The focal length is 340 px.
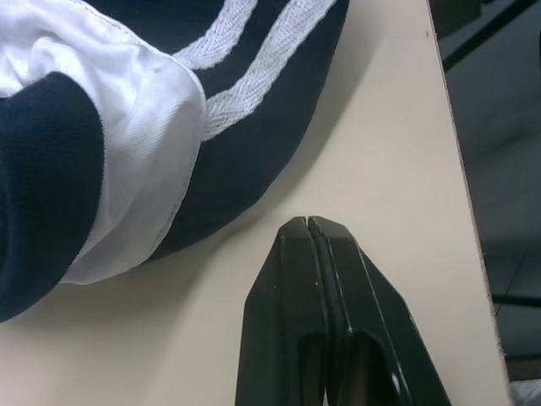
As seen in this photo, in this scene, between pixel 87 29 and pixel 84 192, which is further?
pixel 87 29

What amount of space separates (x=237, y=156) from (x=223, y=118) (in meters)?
0.012

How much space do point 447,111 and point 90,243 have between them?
4.99 inches

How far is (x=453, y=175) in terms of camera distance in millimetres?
112

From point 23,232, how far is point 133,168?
24 mm

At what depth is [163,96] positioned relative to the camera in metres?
0.078

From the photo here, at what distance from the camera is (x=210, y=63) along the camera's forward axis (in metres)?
0.109

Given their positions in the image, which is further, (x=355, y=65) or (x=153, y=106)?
(x=355, y=65)

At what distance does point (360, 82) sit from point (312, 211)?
0.192 feet

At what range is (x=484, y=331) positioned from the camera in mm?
91

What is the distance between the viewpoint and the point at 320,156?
120 millimetres

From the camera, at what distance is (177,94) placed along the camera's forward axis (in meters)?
0.078

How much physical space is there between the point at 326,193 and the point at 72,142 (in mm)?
77

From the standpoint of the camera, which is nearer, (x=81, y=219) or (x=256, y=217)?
(x=81, y=219)

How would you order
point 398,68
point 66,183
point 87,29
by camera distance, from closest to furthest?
point 66,183 → point 87,29 → point 398,68

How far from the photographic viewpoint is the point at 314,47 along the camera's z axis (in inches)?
4.35

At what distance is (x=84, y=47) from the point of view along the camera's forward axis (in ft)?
0.304

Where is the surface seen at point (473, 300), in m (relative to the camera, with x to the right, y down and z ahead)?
(0.058, 0.028, 0.094)

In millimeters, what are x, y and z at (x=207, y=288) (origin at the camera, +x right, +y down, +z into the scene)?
(-19, 26, 103)

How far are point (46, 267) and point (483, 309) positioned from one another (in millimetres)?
110

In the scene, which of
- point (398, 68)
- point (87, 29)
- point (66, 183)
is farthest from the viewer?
point (398, 68)

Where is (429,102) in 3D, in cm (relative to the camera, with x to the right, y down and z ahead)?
(6.1, -3.9, 12.7)

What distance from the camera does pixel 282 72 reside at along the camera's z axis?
10.5 centimetres
